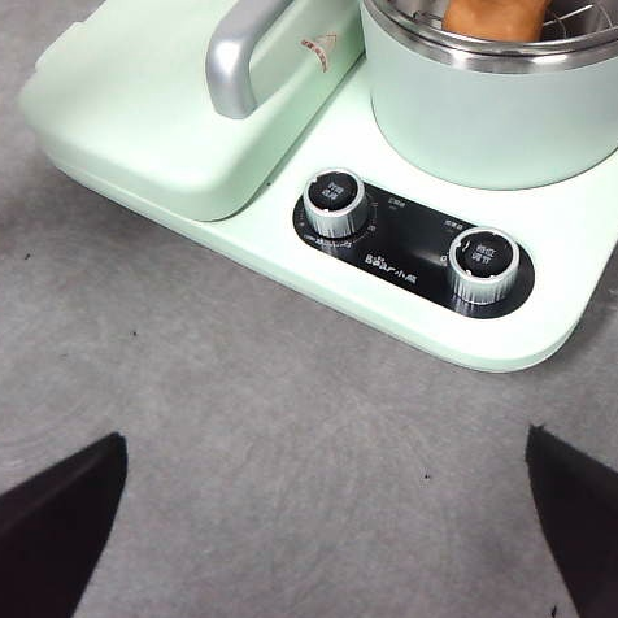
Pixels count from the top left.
Still short of the orange-brown potato after the jaws advance 46 cm straight ahead?
No
Say the move that gets the fingers lined up with the orange-brown potato.
Right by 8.2 cm, up by 9.9 cm
from the fingertips, is the chrome handle under 40 cm away
Yes
